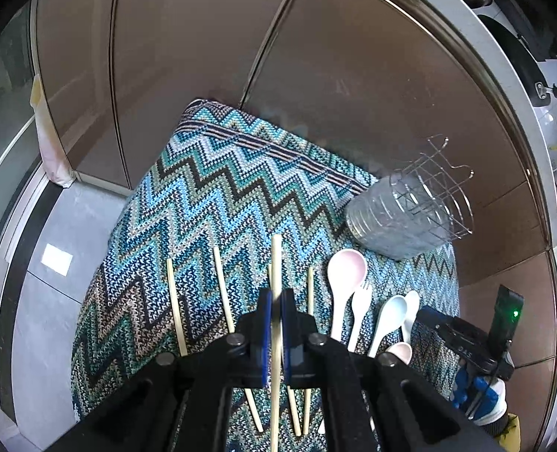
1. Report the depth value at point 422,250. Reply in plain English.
Point 422,250 sits about 28.1 cm away.
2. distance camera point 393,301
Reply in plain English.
Estimated at 26.0 cm.
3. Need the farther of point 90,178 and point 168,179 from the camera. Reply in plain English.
I think point 90,178.
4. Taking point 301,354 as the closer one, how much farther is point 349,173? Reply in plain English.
by 29.0 cm
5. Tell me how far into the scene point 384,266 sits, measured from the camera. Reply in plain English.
About 30.4 cm from the camera.
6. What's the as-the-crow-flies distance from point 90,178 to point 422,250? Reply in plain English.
~88.4 cm
